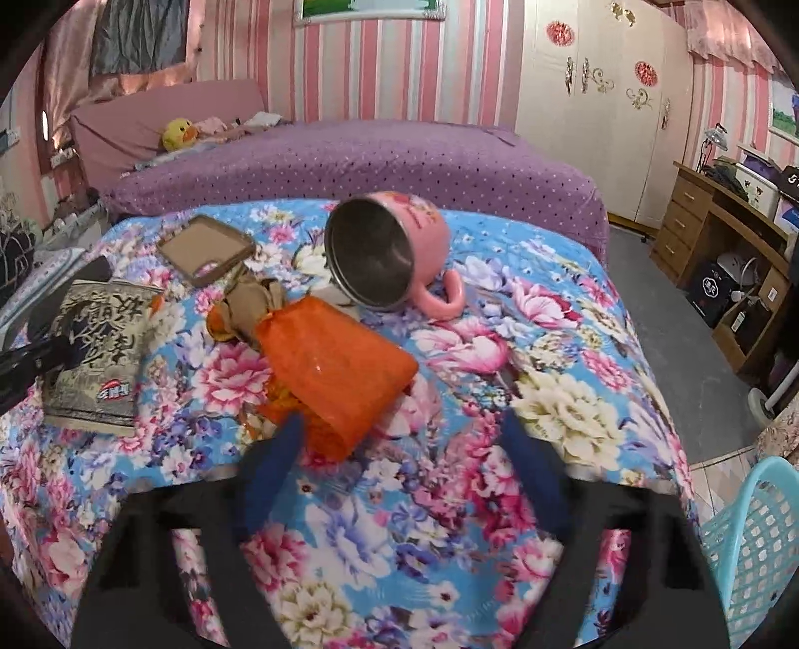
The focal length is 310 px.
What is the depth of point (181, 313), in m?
0.203
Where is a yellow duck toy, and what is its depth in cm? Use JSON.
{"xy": [181, 134], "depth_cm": 117.3}
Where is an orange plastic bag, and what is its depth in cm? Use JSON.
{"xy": [334, 363], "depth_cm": 14.0}
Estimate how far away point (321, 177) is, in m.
0.793
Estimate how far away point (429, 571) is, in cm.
9.3
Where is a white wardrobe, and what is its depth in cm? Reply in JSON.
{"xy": [595, 102], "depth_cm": 139.6}
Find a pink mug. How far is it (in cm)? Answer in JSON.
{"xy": [387, 242], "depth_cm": 20.8}
